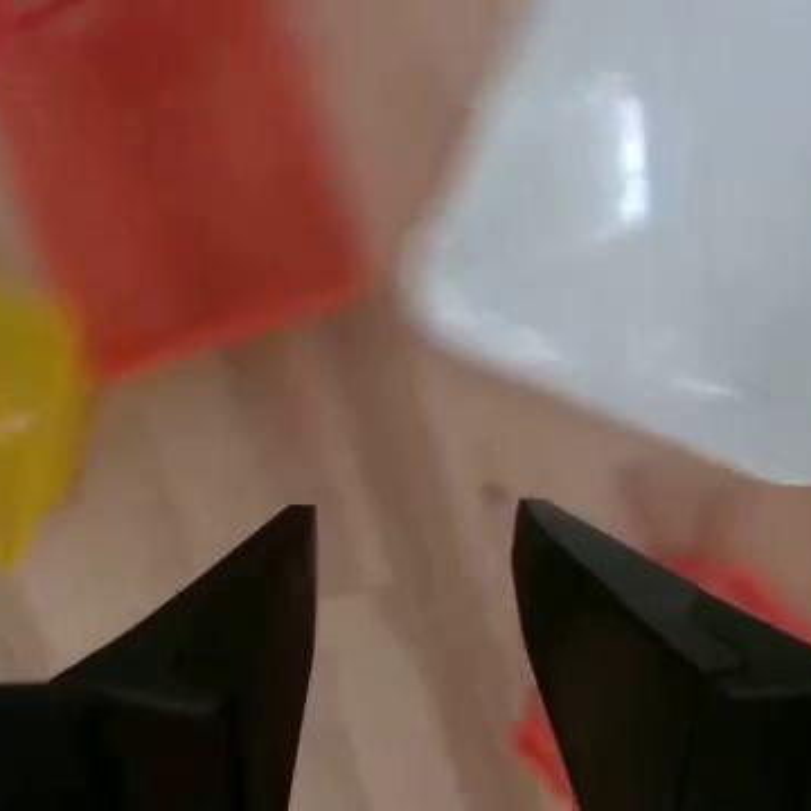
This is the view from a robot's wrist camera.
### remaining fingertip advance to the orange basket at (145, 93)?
24.4 cm

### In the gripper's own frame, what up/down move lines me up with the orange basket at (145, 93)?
7.3 cm up

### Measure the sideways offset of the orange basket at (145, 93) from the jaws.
9.7 cm left

